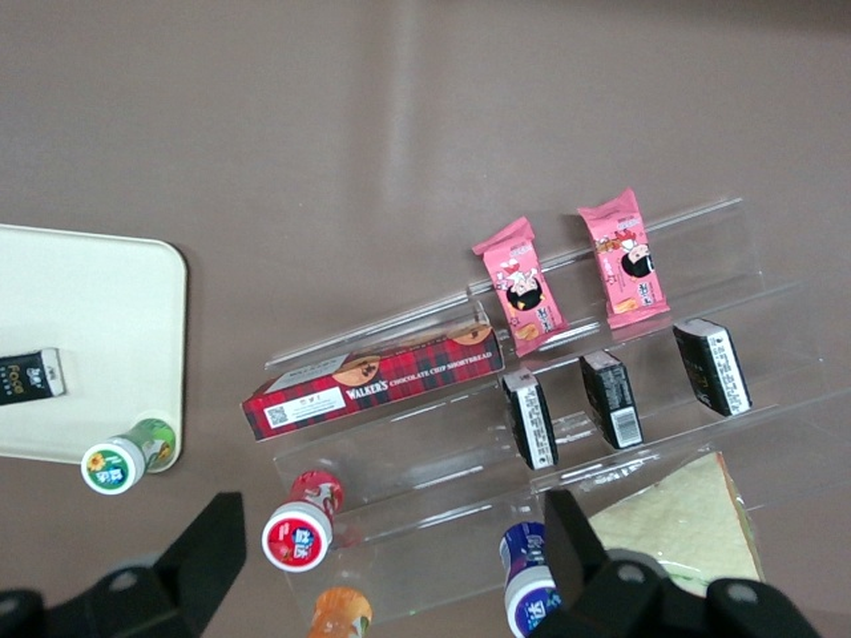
**Which would survive longer if the image were gradually cropped from the left: the blue-capped bottle located at (528, 600) or the sandwich located at (673, 531)?
a: the blue-capped bottle
b: the sandwich**
b: the sandwich

**From the camera's view, which side of the sandwich located at (673, 531) should I push, left or right, to slide it away from the blue-capped bottle located at (528, 600)?
a: right
b: left**
b: left

